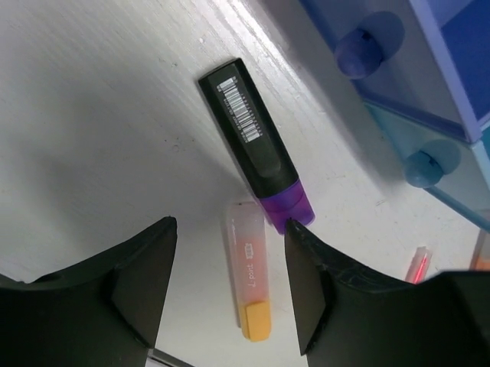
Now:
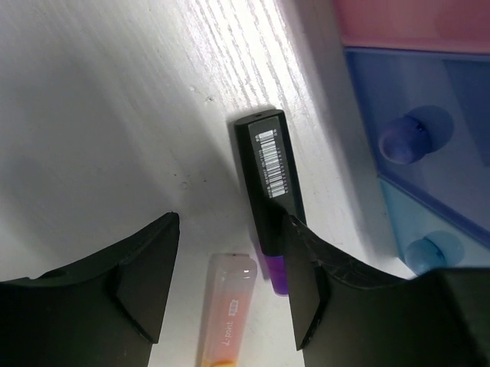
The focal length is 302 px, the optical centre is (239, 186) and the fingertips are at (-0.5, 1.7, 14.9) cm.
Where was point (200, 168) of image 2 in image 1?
[185, 130]
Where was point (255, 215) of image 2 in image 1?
[240, 161]
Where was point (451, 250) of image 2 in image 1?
[445, 156]
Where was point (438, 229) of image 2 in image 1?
[431, 140]
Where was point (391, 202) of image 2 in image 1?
[384, 124]
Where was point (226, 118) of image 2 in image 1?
[192, 77]
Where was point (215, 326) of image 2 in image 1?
[239, 271]
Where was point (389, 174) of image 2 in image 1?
[370, 96]
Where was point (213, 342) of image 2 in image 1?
[240, 286]
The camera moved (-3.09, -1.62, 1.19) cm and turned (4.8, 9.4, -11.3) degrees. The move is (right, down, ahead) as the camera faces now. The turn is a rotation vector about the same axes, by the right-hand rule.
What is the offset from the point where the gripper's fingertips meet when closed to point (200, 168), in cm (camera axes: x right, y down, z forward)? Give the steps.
In image 1: (185, 130)
Lens distortion: small
With the camera's turn undone = (185, 130) rotated by (-4.8, -9.4, 11.3) degrees = (143, 139)
Shift in x = 143 - 200 = -57 px
Pixels from centre = 143 - 239 = -96 px
Depth = (focal length · move right - pixels from centre · move ahead) / shift = (302 · (-3.09) - (-96) · 1.19) / (-57) = (-933.18 - (-114.24)) / (-57) = -818.94 / (-57) = 14.4 cm
Right of the camera = (x - centre x) · depth / focal length = (200 - 239) · 14.4 / 302 = -1.9 cm
Down from the camera = (y - centre y) · depth / focal length = (168 - 186) · 14.4 / 302 = -0.9 cm
From the fingertips = (right, down, depth) - fingertips = (-1.9, -0.9, 14.4) - (-0.5, 1.7, 14.9) = (-1.4, -2.6, -0.5) cm
Between the fingers? no
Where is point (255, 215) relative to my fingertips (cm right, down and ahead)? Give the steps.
In image 1: (240, 161)
Lens distortion: small
With the camera's turn undone = (240, 161) rotated by (-4.8, -9.4, 11.3) degrees = (193, 182)
Shift in x = 193 - 255 = -62 px
Pixels from centre = 193 - 239 = -46 px
Depth = (focal length · move right - pixels from centre · move ahead) / shift = (302 · (-3.09) - (-46) · 1.19) / (-62) = (-933.18 - (-54.74)) / (-62) = -878.44 / (-62) = 14.2 cm
Right of the camera = (x - centre x) · depth / focal length = (255 - 239) · 14.2 / 302 = 0.8 cm
Down from the camera = (y - centre y) · depth / focal length = (215 - 186) · 14.2 / 302 = 1.4 cm
From the fingertips = (right, down, depth) - fingertips = (0.8, 1.4, 14.2) - (-0.5, 1.7, 14.9) = (1.3, -0.3, -0.7) cm
Between the fingers? yes
